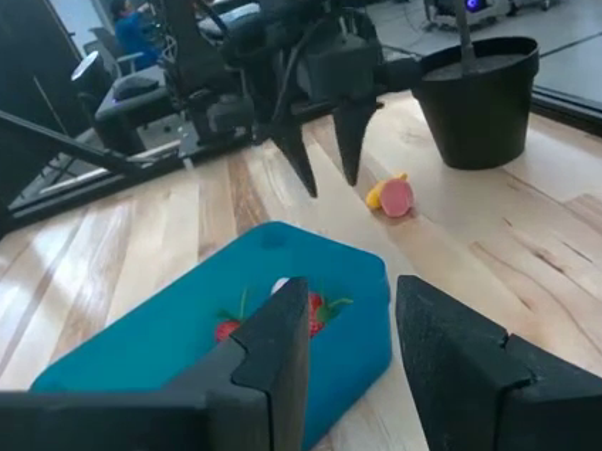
the plant pot @ (476, 104) width:
10.0 cm
the plant pot @ (476, 104) depth estimate:
40.7 cm
